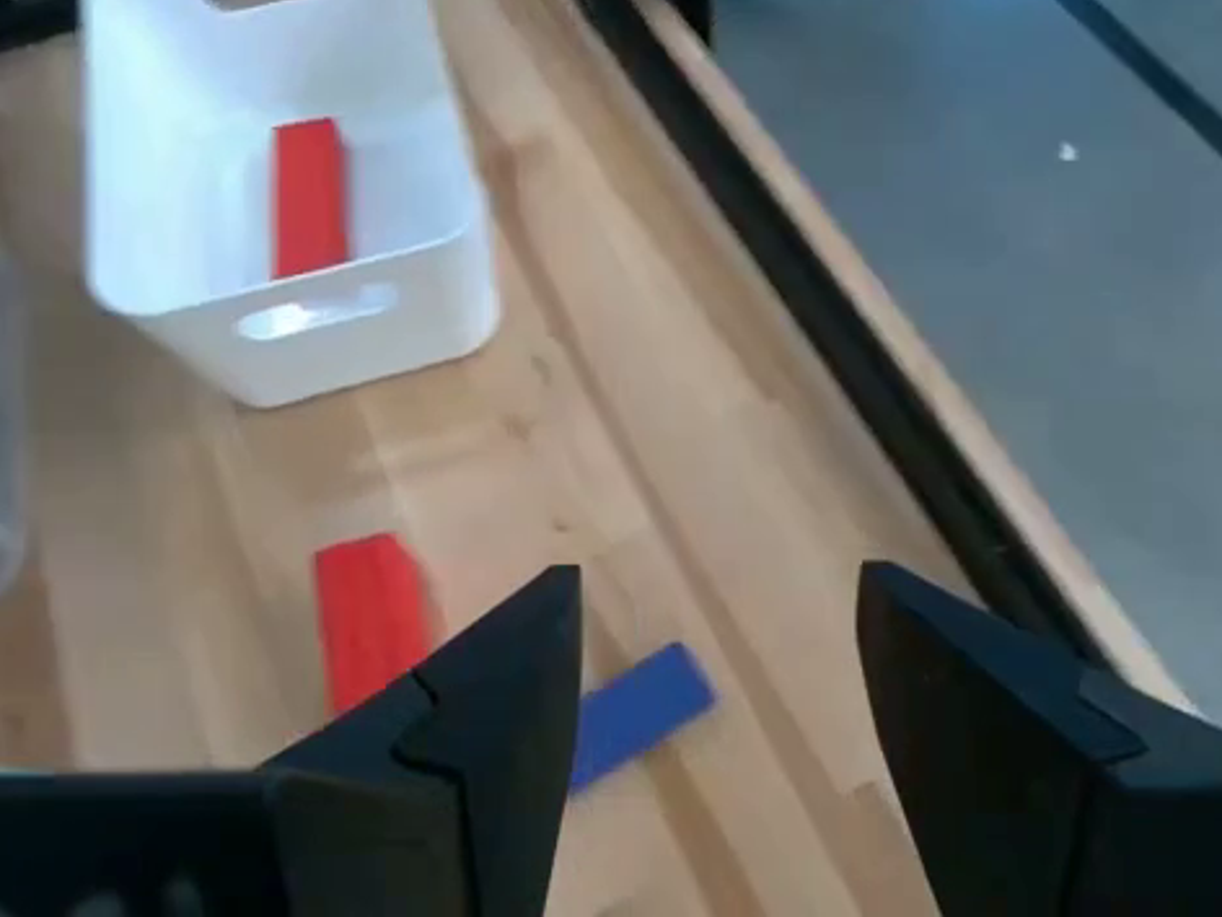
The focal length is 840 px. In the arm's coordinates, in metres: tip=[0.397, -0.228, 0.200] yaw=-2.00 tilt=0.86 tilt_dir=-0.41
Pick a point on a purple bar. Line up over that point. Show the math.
Purple bar: at (640, 711)
Where the gripper would land: (692, 791)
Gap right in the picture: about -0.018 m
Gap up in the picture: about 0.025 m
Picture right, in the arm's axes = (cos(yaw), sin(yaw)) = (cos(-2.00), sin(-2.00)) = (-0.416, -0.909)
Picture up, in the arm's axes = (-sin(yaw), cos(yaw)) = (0.909, -0.416)
Move = gap right * picture right + gap up * picture up = -0.018 * (-0.416, -0.909) + 0.025 * (0.909, -0.416) = (0.030, 0.006) m
Target = tip + move = (0.397, -0.228) + (0.030, 0.006) = (0.427, -0.222) m
Distance to move = sqrt(0.030^2 + 0.006^2) = 0.031 m
Lined up before the move (within 0.02 m)? 0.031 >= 0.02, so no
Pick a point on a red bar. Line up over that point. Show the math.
Red bar: at (371, 622)
Where the gripper would land: (692, 791)
Gap right in the picture: about -0.110 m
Gap up in the picture: about 0.050 m
Picture right, in the arm's axes = (cos(yaw), sin(yaw)) = (cos(-2.00), sin(-2.00)) = (-0.416, -0.909)
Picture up, in the arm's axes = (-sin(yaw), cos(yaw)) = (0.909, -0.416)
Move = gap right * picture right + gap up * picture up = -0.110 * (-0.416, -0.909) + 0.050 * (0.909, -0.416) = (0.091, 0.079) m
Target = tip + move = (0.397, -0.228) + (0.091, 0.079) = (0.488, -0.149) m
Distance to move = sqrt(0.091^2 + 0.079^2) = 0.121 m
Lined up before the move (within 0.02 m)? 0.121 >= 0.02, so no
